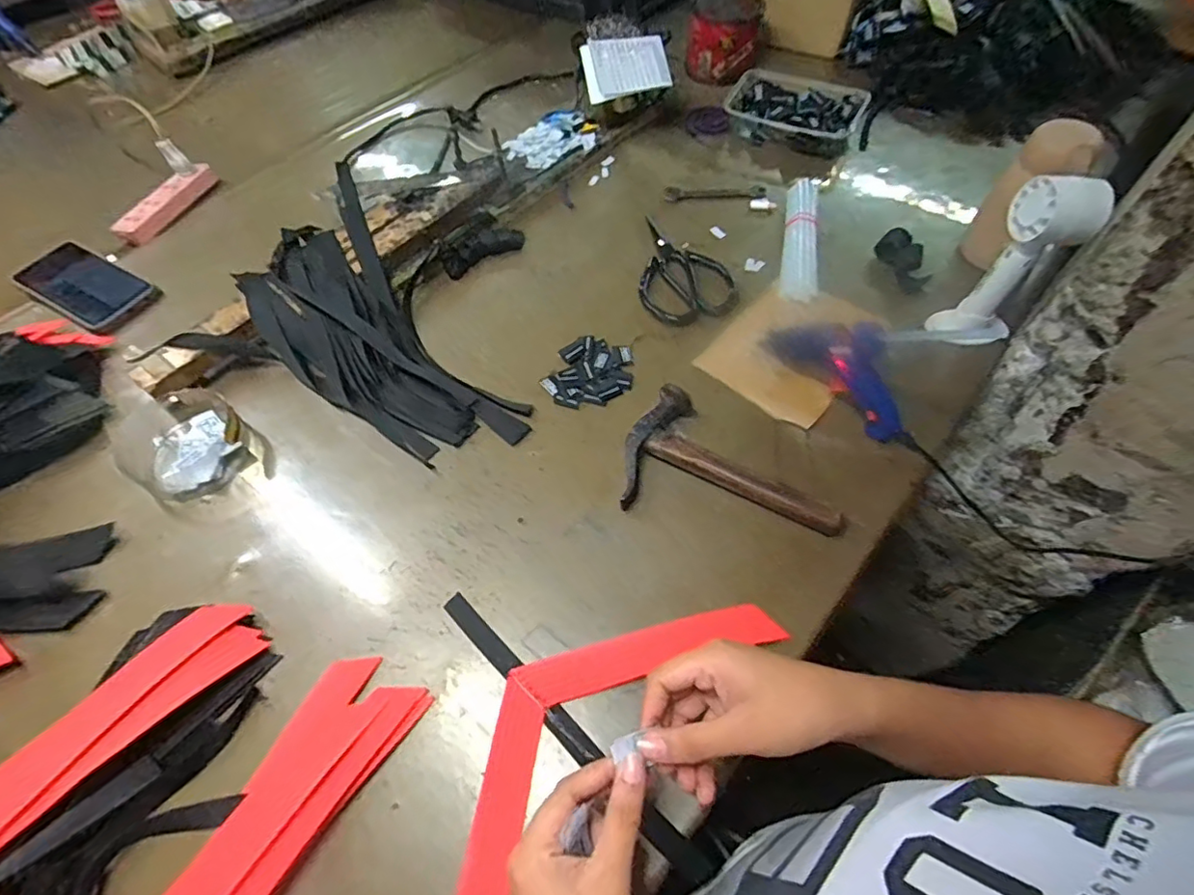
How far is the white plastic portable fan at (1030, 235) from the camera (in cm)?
52.0
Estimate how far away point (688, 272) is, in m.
0.634
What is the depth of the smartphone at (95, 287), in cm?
65.1
